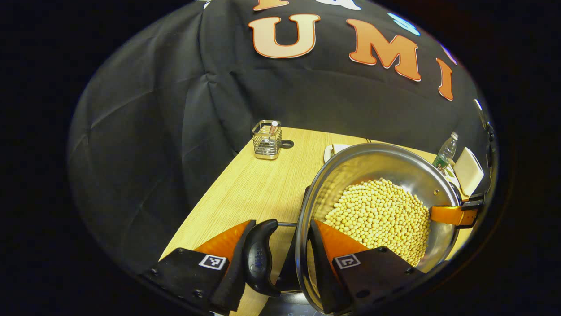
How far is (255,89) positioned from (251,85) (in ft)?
0.09

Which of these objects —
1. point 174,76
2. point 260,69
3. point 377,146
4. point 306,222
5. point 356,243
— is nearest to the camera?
point 356,243

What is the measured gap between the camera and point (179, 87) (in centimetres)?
40.3

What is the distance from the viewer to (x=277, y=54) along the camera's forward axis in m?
0.45

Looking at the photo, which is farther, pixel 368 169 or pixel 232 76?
pixel 232 76

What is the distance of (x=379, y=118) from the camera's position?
1.679 feet

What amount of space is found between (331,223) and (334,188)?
5.6cm

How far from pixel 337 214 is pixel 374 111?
56.9 cm

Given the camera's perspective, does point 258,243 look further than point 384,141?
No

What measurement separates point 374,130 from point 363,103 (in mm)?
155

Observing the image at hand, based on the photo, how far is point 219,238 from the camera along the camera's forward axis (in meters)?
0.10

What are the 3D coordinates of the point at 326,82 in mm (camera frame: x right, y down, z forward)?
(192, -355, 495)

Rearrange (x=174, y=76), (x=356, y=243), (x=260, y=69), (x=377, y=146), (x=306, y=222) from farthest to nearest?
(x=260, y=69), (x=174, y=76), (x=377, y=146), (x=306, y=222), (x=356, y=243)

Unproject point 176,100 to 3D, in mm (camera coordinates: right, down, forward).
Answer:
(-421, -263, 423)

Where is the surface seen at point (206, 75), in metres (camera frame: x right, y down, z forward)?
(-0.360, -0.461, 0.523)

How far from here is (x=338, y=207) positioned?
0.18m

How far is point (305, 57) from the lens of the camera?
0.44 metres

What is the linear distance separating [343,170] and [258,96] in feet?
1.99

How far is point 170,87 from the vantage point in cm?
36.2

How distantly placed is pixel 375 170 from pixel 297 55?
55.7cm

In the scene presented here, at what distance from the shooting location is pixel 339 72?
1.461ft

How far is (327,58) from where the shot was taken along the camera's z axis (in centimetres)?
41.2

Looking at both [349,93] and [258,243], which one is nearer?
[258,243]
